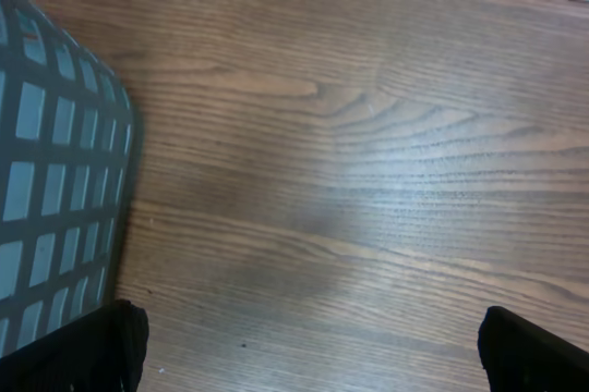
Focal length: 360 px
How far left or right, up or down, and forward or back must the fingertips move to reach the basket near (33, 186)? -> 13 cm to the left, 1 cm up and 8 cm forward.
